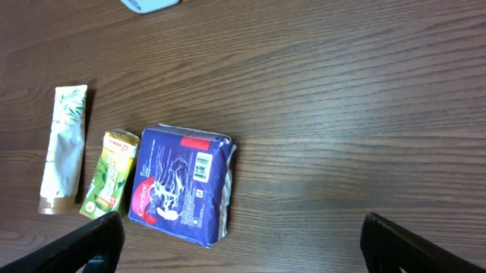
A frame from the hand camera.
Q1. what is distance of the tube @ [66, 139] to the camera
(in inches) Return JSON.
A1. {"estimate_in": 16.2}

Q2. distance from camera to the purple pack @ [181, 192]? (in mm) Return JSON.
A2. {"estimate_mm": 290}

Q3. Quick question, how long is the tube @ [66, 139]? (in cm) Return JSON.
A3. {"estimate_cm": 21.3}

